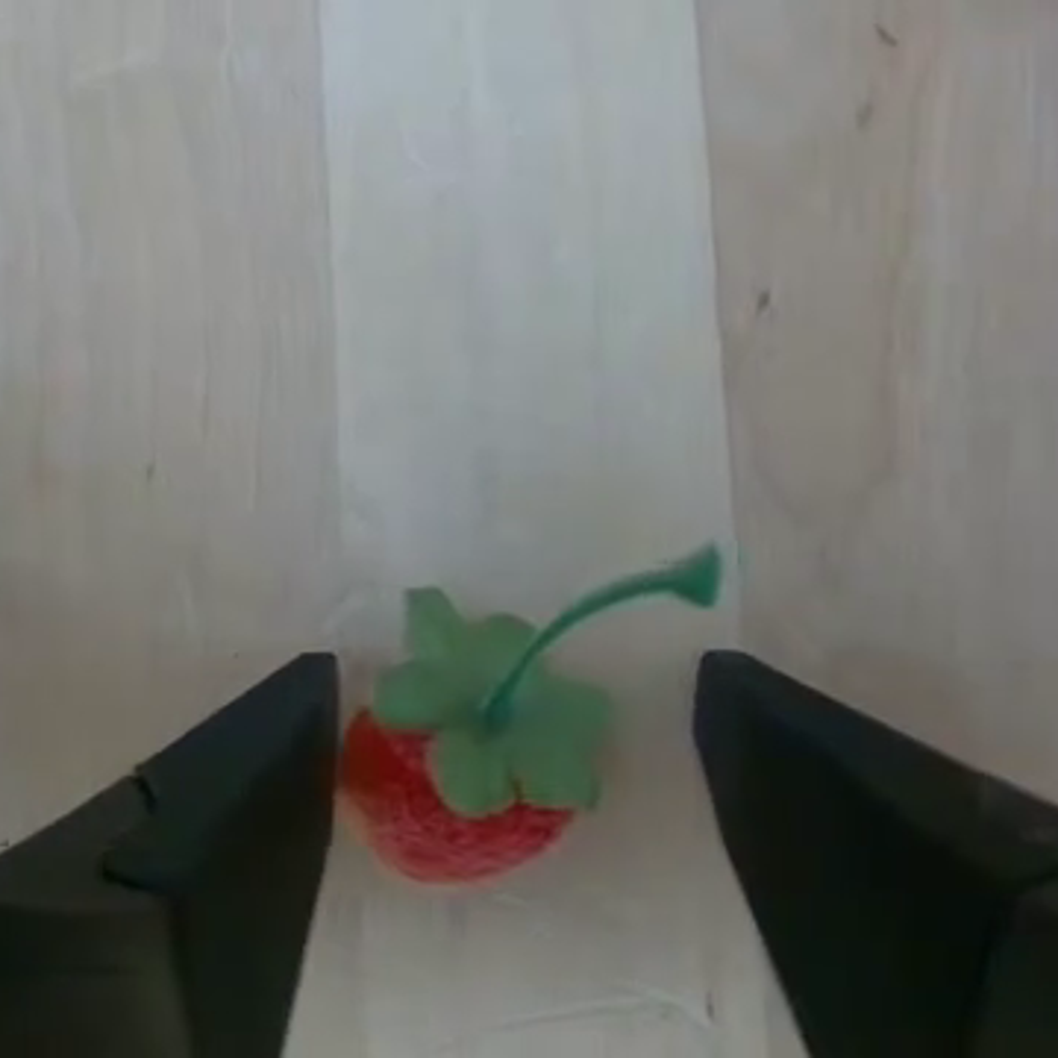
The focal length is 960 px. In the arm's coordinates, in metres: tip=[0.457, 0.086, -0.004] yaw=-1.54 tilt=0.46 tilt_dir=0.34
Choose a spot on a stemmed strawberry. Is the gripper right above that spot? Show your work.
Stemmed strawberry: pixel (480, 733)
Where the gripper would land: (527, 703)
Offset right in the picture ~ -0.005 m
Offset up in the picture ~ -0.002 m
Picture right, in the arm's axes = (cos(yaw), sin(yaw)) = (cos(-1.54), sin(-1.54)) = (0.031, -1.000)
Picture up, in the arm's axes = (-sin(yaw), cos(yaw)) = (1.000, 0.031)
Move = offset right * picture right + offset up * picture up = -0.005 * (0.031, -1.000) + (-0.002) * (1.000, 0.031) = (-0.002, 0.005) m
Goal = tip + move = (0.457, 0.086) + (-0.002, 0.005) = (0.455, 0.091) m
Length of the move = sqrt((-0.002)**2 + 0.005**2) = 0.005 m
Lined up (within 0.02 m)? 0.005 < 0.02, so yes
